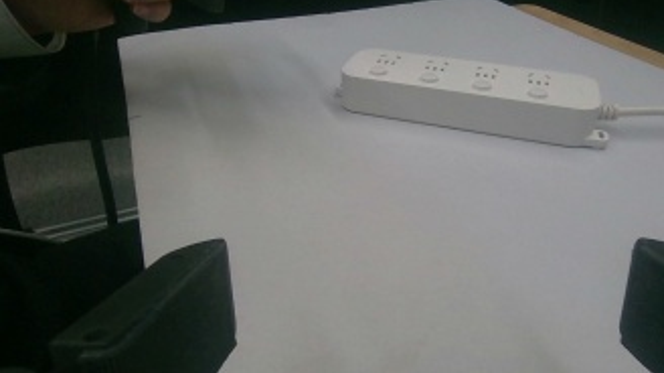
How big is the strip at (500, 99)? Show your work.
True size ~ 19.4 cm
Edge pixels: (340, 77), (597, 113)
Apparent size = sqrt((597 - 340)**2 + (113 - 77)**2) = 260 px
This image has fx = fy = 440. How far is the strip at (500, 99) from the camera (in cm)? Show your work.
Distance from the camera = focal length * true size / apparent size = 440 * 19.4 / 260 = 32.8 cm
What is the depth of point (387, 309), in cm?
21.0
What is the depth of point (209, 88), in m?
0.39
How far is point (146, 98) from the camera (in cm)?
37.3
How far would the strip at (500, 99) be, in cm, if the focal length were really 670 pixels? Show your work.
Distance from the camera = focal length * true size / apparent size = 670 * 19.4 / 260 = 50.0 cm
